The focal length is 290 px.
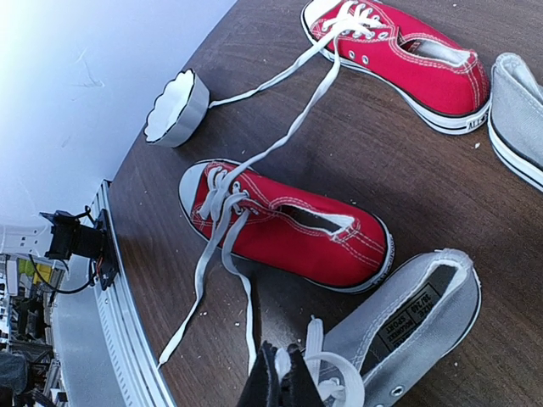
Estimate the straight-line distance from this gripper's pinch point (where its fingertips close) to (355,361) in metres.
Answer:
0.066

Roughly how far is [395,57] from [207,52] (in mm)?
449

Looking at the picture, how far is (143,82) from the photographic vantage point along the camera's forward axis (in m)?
0.584

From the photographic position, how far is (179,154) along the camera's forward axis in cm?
43.9

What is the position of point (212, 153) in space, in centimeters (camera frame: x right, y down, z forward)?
(-8.6, -6.6, 38.1)

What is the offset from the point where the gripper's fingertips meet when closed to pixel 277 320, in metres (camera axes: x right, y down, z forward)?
(-0.001, 0.051, 0.150)

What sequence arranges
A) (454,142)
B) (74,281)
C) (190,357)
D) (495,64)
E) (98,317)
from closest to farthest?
(495,64)
(454,142)
(190,357)
(98,317)
(74,281)

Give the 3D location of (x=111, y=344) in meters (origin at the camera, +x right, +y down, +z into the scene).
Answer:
(-0.288, 0.251, 0.406)

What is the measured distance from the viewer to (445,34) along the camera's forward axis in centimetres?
22.2

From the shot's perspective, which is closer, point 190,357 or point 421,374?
point 421,374

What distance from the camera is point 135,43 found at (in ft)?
1.715

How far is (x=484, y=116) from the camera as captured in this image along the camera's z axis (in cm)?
17.1

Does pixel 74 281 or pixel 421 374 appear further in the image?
pixel 74 281

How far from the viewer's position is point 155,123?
0.450 meters

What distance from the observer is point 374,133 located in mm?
242

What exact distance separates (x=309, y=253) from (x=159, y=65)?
23.49 inches

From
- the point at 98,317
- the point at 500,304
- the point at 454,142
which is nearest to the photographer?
the point at 500,304

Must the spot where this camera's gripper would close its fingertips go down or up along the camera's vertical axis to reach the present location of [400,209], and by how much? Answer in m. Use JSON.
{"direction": "up", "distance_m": 0.048}

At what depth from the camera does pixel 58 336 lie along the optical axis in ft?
2.096

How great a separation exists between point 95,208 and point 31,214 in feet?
0.671

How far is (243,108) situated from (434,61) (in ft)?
0.872

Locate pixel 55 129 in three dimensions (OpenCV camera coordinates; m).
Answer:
(-0.517, -0.170, 0.525)

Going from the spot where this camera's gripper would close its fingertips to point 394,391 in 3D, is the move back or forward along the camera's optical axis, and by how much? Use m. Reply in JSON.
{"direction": "forward", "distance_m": 0.037}

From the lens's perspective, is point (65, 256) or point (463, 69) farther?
point (65, 256)

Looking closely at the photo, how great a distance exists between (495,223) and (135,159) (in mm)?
612

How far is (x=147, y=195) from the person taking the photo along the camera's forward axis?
469 millimetres

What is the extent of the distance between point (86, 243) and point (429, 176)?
21.95 inches
